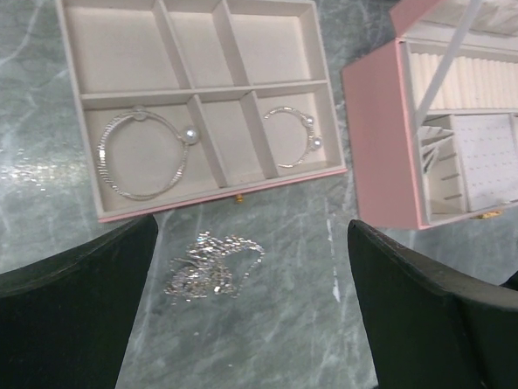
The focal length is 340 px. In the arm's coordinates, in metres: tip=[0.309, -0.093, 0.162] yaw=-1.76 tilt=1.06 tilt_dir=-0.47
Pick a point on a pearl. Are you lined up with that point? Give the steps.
Pearl: at (189, 134)
Spot straight below the gripper: (176, 224)
Gap right in the picture ~ 0.005 m
Gap up in the picture ~ 0.072 m
Picture right, in the arm's axes = (cos(yaw), sin(yaw)) = (cos(-1.76), sin(-1.76)) = (-0.188, -0.982)
Picture up, in the arm's axes = (-sin(yaw), cos(yaw)) = (0.982, -0.188)
Move = gap right * picture right + gap up * picture up = 0.005 * (-0.188, -0.982) + 0.072 * (0.982, -0.188) = (0.070, -0.018) m
Goal = tip + move = (0.309, -0.093) + (0.070, -0.018) = (0.379, -0.111) m
Distance to move = sqrt(0.070**2 + (-0.018)**2) = 0.072 m
Lined up (within 0.02 m)? 0.072 >= 0.02, so no
